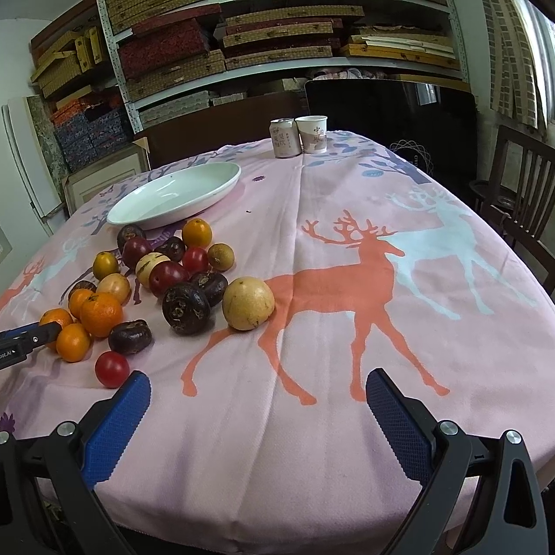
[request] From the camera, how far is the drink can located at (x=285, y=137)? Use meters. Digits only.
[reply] 0.521
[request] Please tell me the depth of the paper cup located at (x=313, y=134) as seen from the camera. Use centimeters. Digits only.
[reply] 50.2
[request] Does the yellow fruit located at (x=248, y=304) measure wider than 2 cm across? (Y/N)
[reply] Y
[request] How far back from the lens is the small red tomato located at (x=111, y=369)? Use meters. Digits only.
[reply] 0.177
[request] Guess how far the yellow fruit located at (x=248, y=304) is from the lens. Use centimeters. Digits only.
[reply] 19.5
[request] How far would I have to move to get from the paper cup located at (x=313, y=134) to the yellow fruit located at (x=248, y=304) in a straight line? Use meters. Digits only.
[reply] 0.490
